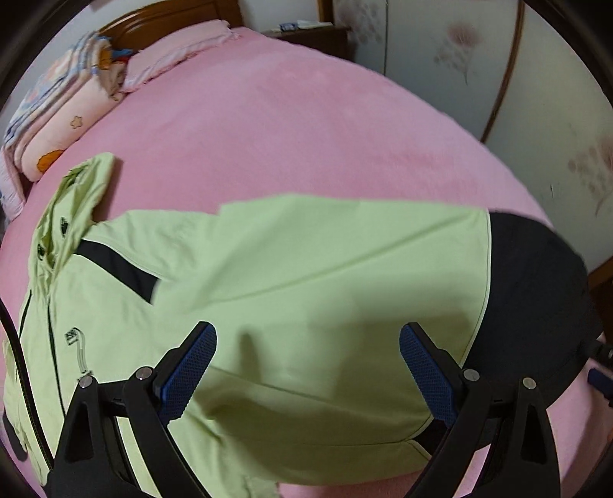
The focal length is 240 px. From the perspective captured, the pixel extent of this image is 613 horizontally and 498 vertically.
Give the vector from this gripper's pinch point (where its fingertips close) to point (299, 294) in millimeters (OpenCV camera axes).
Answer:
(-3, -13, 21)

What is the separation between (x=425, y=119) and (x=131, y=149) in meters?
0.498

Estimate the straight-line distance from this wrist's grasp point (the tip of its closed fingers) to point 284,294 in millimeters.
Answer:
28

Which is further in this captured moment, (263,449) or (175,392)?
(263,449)

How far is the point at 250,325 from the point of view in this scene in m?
0.142

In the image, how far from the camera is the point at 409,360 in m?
0.098

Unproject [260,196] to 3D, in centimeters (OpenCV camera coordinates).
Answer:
(-4.0, -5.8, 20.7)

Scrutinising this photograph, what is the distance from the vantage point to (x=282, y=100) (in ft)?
0.983

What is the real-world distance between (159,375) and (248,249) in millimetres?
114

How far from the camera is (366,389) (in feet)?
0.396

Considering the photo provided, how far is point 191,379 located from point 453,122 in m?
0.393

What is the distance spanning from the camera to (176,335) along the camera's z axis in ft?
0.446

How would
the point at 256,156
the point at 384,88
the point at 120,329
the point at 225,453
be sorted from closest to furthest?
the point at 225,453
the point at 120,329
the point at 256,156
the point at 384,88

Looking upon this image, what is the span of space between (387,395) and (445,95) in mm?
1155

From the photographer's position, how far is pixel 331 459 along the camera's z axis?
0.324 feet

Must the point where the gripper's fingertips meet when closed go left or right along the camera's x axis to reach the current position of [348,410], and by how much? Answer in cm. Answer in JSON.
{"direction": "right", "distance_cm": 2.5}

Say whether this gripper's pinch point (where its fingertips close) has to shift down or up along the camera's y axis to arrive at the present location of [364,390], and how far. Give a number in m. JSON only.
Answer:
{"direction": "down", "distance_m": 0.041}

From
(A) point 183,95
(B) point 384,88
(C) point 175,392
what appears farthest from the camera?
(A) point 183,95

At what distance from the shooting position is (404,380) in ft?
0.391

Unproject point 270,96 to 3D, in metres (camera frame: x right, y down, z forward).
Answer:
(-0.055, -0.262, 0.312)

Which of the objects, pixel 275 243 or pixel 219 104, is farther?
pixel 219 104

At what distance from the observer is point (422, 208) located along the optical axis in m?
0.175

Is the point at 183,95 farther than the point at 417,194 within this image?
Yes

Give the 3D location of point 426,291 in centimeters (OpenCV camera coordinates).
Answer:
(8.1, 2.1, 14.1)

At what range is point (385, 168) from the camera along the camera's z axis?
0.204 meters

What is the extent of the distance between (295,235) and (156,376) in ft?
0.432

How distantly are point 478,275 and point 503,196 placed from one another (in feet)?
0.390
